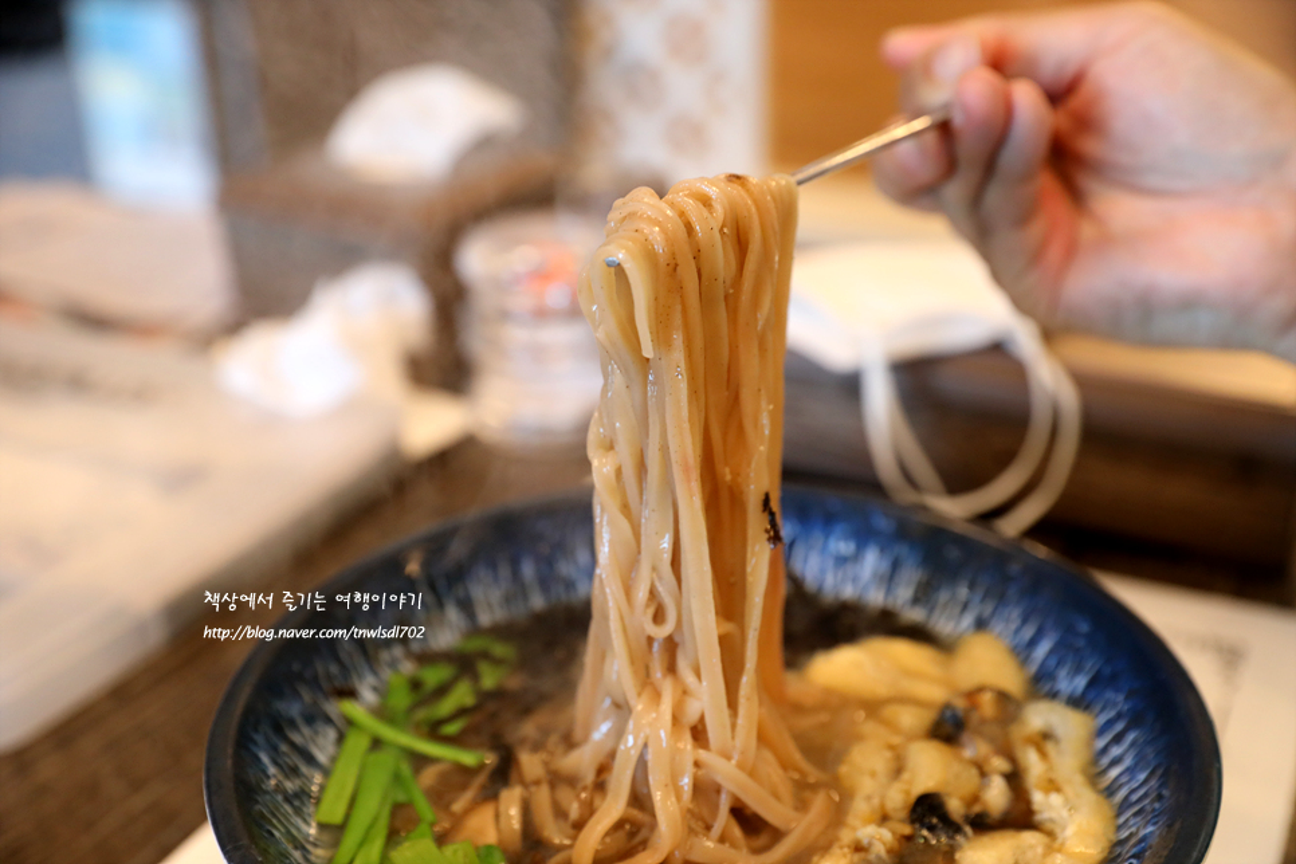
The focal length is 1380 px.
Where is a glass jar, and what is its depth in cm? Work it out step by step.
Pixel: (527, 328)
Edges: (525, 212), (533, 446)
Apparent size = √((533 - 525)² + (446 - 212)²) = 234 px
True size ≈ 7.8 cm
Depth = focal length × true size / apparent size = 1380 × 7.8 / 234 = 46.0 cm
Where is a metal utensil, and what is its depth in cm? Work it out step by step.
Pixel: (856, 150)
Edges: (604, 263), (947, 110)
Apparent size = √((947 - 604)² + (263 - 110)²) = 376 px
True size ≈ 8.4 cm
Depth = focal length × true size / apparent size = 1380 × 8.4 / 376 = 30.8 cm
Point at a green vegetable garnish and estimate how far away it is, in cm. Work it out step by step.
Pixel: (408, 738)
Edges: (338, 707), (480, 764)
Apparent size = √((480 - 338)² + (764 - 707)²) = 153 px
True size ≈ 3.4 cm
Depth = focal length × true size / apparent size = 1380 × 3.4 / 153 = 30.7 cm
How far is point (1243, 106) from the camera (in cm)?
35.5
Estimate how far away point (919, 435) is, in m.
0.413
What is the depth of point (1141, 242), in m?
0.366
